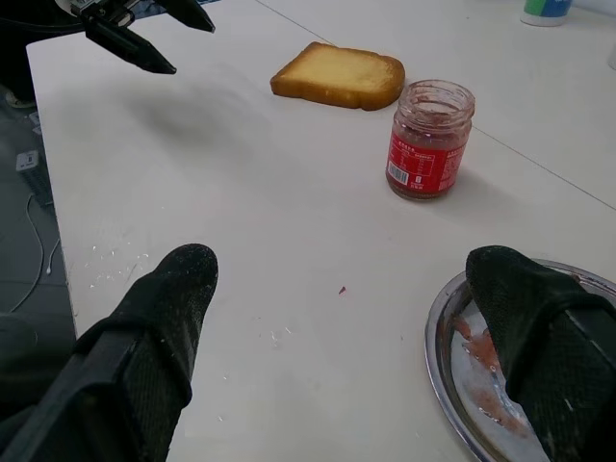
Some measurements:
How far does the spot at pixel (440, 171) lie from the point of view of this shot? About 28.5 centimeters
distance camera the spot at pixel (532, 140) About 36.6 centimeters
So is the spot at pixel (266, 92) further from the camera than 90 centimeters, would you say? No
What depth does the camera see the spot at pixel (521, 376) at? About 7.7 centimeters
